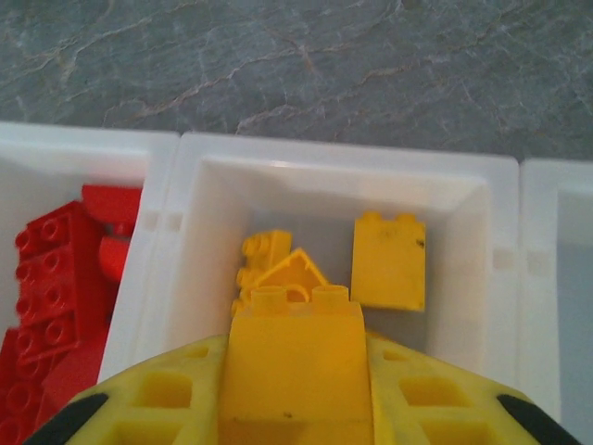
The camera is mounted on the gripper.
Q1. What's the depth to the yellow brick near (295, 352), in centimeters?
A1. 7.9 centimeters, roughly.

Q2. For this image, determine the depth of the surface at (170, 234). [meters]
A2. Close to 0.128 meters.

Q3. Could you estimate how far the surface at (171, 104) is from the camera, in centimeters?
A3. 23.4 centimeters.

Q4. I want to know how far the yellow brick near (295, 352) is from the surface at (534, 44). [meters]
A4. Approximately 0.234 meters.

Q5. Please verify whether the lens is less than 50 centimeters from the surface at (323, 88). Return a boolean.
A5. true

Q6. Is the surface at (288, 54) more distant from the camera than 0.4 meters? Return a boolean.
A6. false

